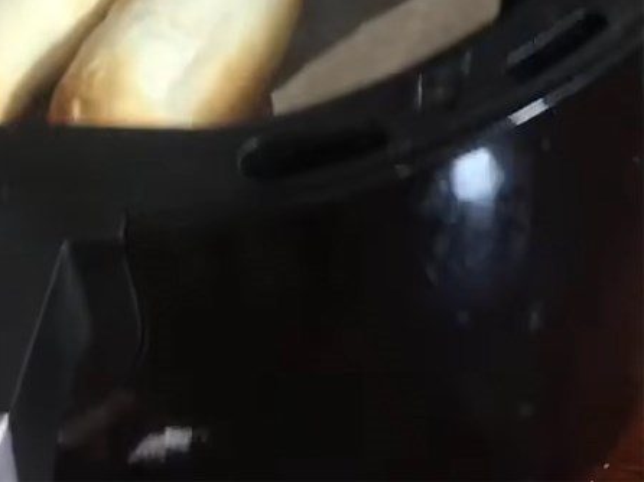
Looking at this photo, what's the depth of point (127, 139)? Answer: 51.4 cm
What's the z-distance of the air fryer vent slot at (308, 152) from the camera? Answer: 50.9 cm
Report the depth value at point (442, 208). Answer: 50.6 cm
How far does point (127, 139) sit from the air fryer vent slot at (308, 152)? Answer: 3.4 cm
